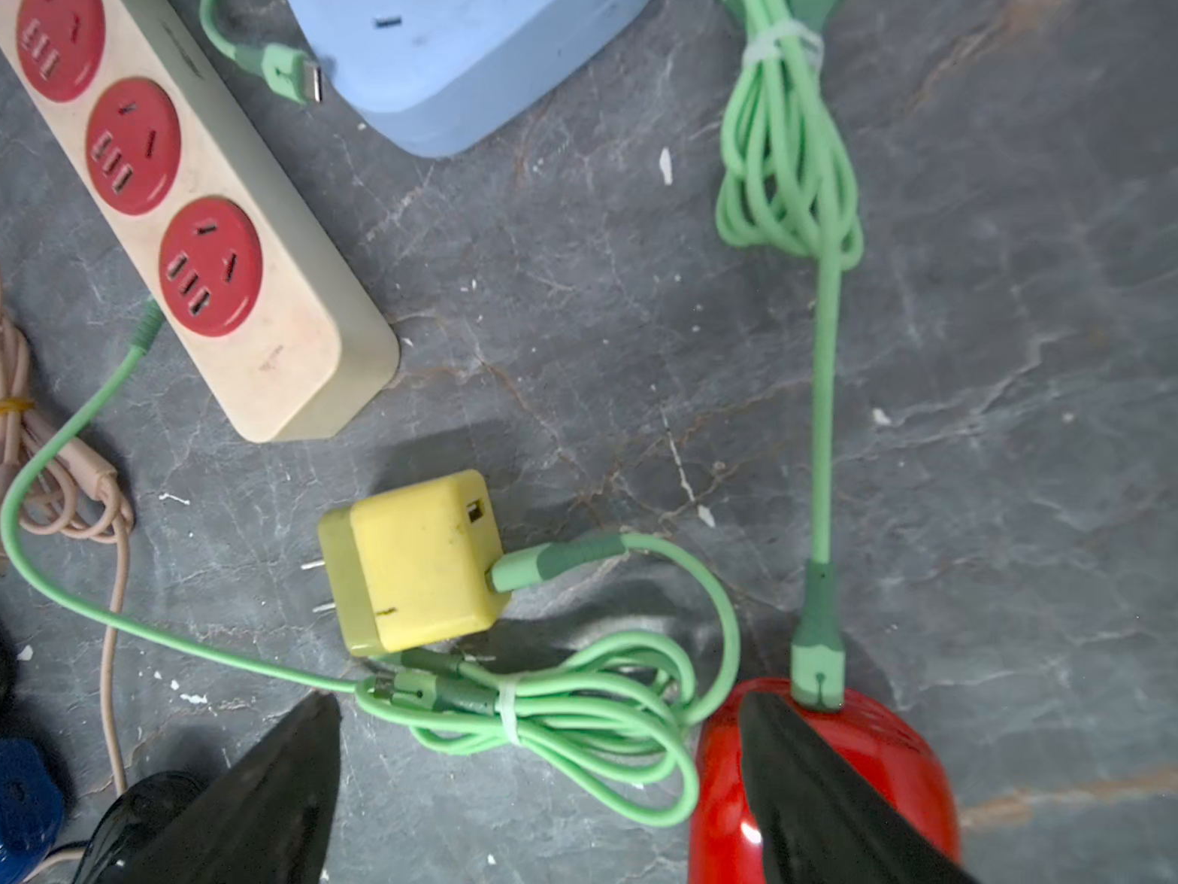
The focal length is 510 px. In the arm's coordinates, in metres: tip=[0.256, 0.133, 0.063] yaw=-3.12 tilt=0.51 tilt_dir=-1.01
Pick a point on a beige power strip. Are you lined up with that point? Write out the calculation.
Beige power strip: pixel (283, 330)
Where the gripper would land: (596, 607)
Offset right in the picture ≈ -0.083 m
Offset up in the picture ≈ 0.075 m
Picture right, in the arm's axes = (cos(yaw), sin(yaw)) = (cos(-3.12), sin(-3.12)) = (-1.000, -0.022)
Picture up, in the arm's axes = (-sin(yaw), cos(yaw)) = (0.022, -1.000)
Move = offset right × picture right + offset up × picture up = -0.083 × (-1.000, -0.022) + 0.075 × (0.022, -1.000) = (0.085, -0.073) m
Goal = tip + move = (0.256, 0.133) + (0.085, -0.073) = (0.341, 0.060) m
Length of the move = √(0.085² + (-0.073)²) = 0.112 m
Lined up (within 0.02 m)? 0.112 ≥ 0.02, so no
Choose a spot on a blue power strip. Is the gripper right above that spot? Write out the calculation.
Blue power strip: pixel (438, 54)
Where the gripper would land: (596, 607)
Offset right in the picture ≈ -0.033 m
Offset up in the picture ≈ 0.134 m
Picture right, in the arm's axes = (cos(yaw), sin(yaw)) = (cos(-3.12), sin(-3.12)) = (-1.000, -0.022)
Picture up, in the arm's axes = (-sin(yaw), cos(yaw)) = (0.022, -1.000)
Move = offset right × picture right + offset up × picture up = -0.033 × (-1.000, -0.022) + 0.134 × (0.022, -1.000) = (0.036, -0.133) m
Goal = tip + move = (0.256, 0.133) + (0.036, -0.133) = (0.292, 0.000) m
Length of the move = √(0.036² + (-0.133)²) = 0.138 m
Lined up (within 0.02 m)? 0.138 ≥ 0.02, so no
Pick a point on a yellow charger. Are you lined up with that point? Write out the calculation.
Yellow charger: pixel (413, 543)
Where the gripper would land: (596, 607)
Offset right in the picture ≈ -0.045 m
Offset up in the picture ≈ 0.021 m
Picture right, in the arm's axes = (cos(yaw), sin(yaw)) = (cos(-3.12), sin(-3.12)) = (-1.000, -0.022)
Picture up, in the arm's axes = (-sin(yaw), cos(yaw)) = (0.022, -1.000)
Move = offset right × picture right + offset up × picture up = -0.045 × (-1.000, -0.022) + 0.021 × (0.022, -1.000) = (0.045, -0.020) m
Goal = tip + move = (0.256, 0.133) + (0.045, -0.020) = (0.301, 0.113) m
Length of the move = √(0.045² + (-0.020)²) = 0.049 m
Lined up (within 0.02 m)? 0.049 ≥ 0.02, so no
